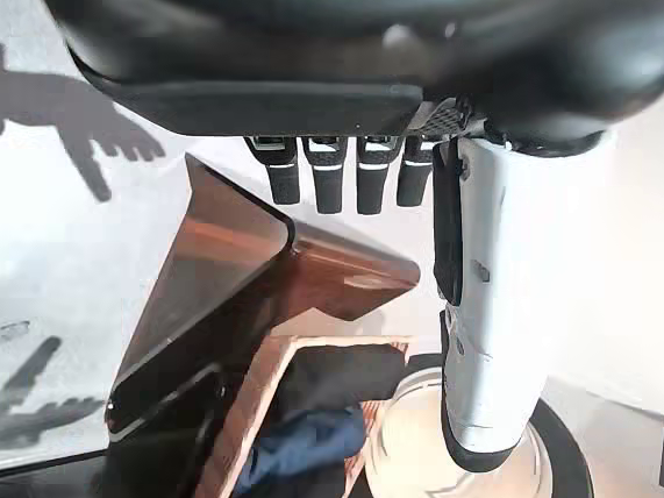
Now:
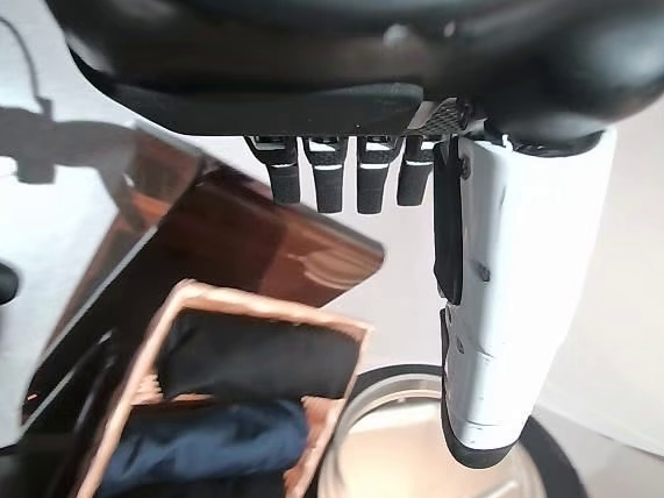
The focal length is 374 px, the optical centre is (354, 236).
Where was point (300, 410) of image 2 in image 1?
[359, 411]
